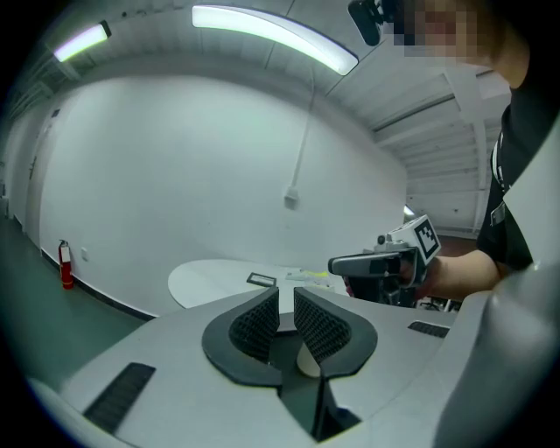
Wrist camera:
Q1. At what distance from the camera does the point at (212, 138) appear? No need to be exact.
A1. 77 centimeters

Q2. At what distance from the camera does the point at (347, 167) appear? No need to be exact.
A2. 117 centimeters

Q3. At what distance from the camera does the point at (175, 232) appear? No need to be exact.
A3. 75 centimeters

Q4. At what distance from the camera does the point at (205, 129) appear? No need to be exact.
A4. 75 centimeters

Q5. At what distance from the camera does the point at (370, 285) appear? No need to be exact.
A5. 18 centimeters

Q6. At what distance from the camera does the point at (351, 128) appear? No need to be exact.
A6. 117 centimeters

